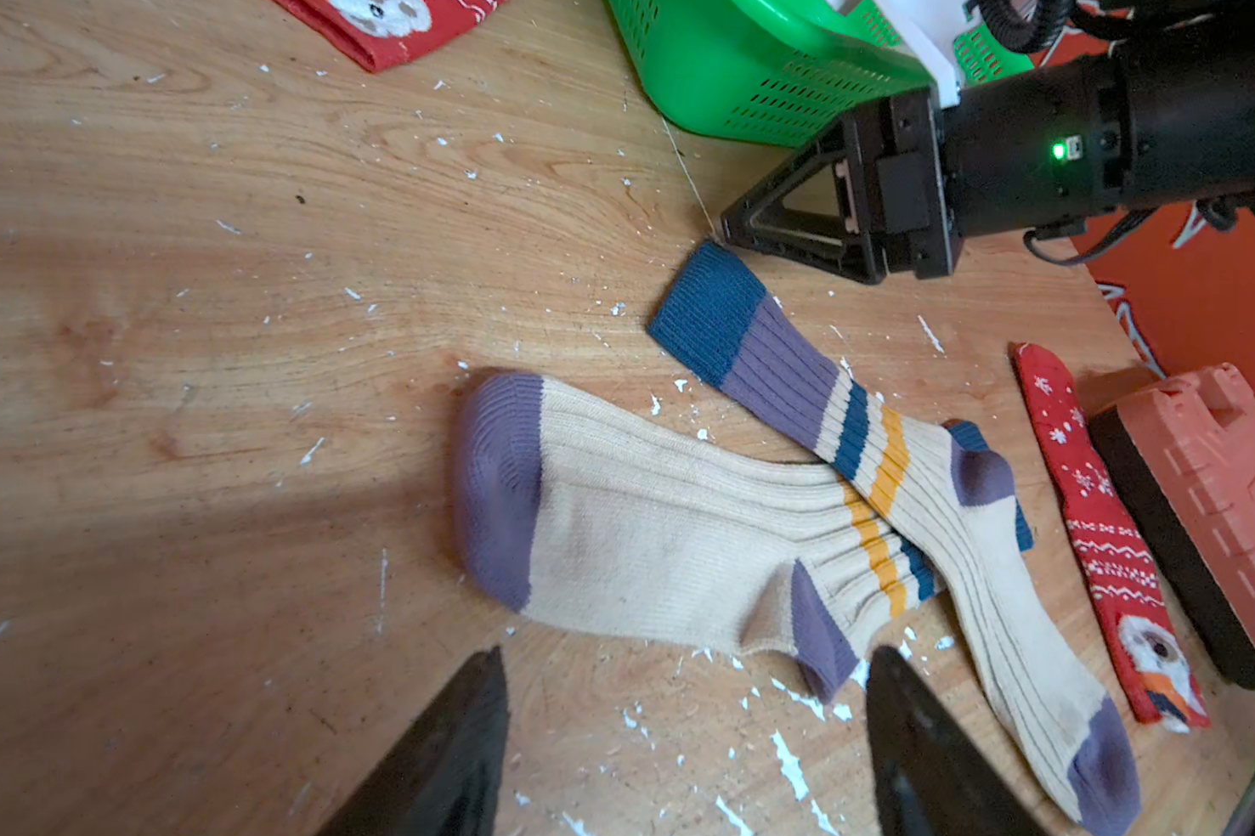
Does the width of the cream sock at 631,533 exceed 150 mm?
no
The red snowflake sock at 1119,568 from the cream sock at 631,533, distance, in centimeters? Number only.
34.5
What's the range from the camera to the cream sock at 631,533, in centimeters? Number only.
19.9
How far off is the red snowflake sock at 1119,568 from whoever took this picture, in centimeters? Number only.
36.2
